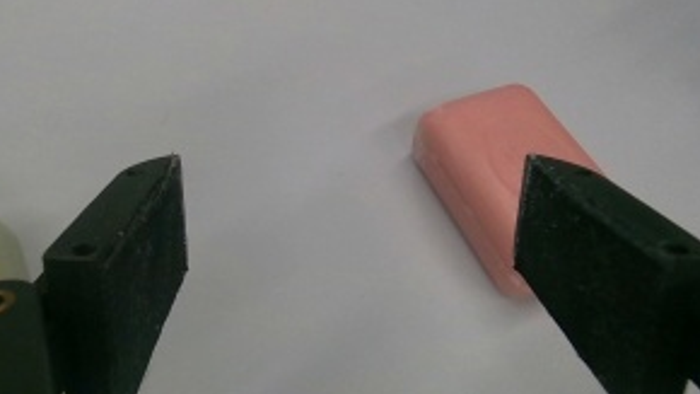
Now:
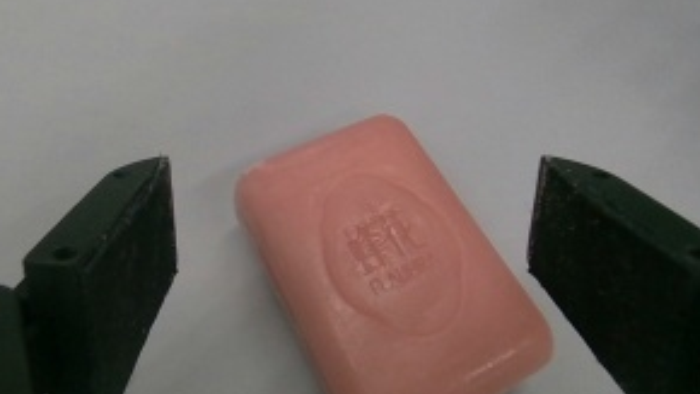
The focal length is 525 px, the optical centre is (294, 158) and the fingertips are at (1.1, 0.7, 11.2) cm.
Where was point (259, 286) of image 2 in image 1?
[425, 196]
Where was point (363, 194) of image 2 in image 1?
[509, 129]
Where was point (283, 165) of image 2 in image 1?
[454, 108]
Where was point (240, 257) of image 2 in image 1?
[410, 175]
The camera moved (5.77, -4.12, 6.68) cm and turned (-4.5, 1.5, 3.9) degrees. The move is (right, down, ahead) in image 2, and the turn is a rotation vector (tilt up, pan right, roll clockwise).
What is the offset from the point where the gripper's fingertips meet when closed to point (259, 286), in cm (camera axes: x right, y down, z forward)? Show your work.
In image 1: (425, 196)
Lens distortion: small
Corrected for the turn = (425, 196) rotated by (4.5, -1.5, -3.9) degrees = (411, 146)
Shift in x = 411 − 259 = 152 px
Pixels from centre = 411 − 294 = 117 px
Depth = (focal length × move right − pixels from centre × move ahead) ÷ shift = (525 × 5.77 − 117 × 6.68) ÷ 152 = (3029.25 − 781.56) ÷ 152 = 2247.69 ÷ 152 = 14.8 cm
Right of the camera = (x − centre x) × depth ÷ focal length = (259 − 294) × 14.8 ÷ 525 = -1.0 cm
Down from the camera = (y − centre y) × depth ÷ focal length = (286 − 158) × 14.8 ÷ 525 = 3.6 cm
Offset = (right, down, depth) − fingertips = (-1.0, 3.6, 14.8) − (1.1, 0.7, 11.2) = (-2.1, 2.9, 3.6) cm
Between the fingers? no
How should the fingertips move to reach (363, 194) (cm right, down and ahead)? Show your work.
In image 1: (509, 129)
Lens distortion: small
Corrected for the turn = (509, 129) rotated by (4.5, -1.5, -3.9) degrees = (491, 74)
Shift in x = 491 − 363 = 128 px
Pixels from centre = 491 − 294 = 197 px
Depth = (focal length × move right − pixels from centre × move ahead) ÷ shift = (525 × 5.77 − 197 × 6.68) ÷ 128 = (3029.25 − 1315.96) ÷ 128 = 1713.29 ÷ 128 = 13.4 cm
Right of the camera = (x − centre x) × depth ÷ focal length = (363 − 294) × 13.4 ÷ 525 = 1.8 cm
Down from the camera = (y − centre y) × depth ÷ focal length = (194 − 158) × 13.4 ÷ 525 = 0.9 cm
Offset = (right, down, depth) − fingertips = (1.8, 0.9, 13.4) − (1.1, 0.7, 11.2) = (0.7, 0.2, 2.2) cm
Between the fingers? no
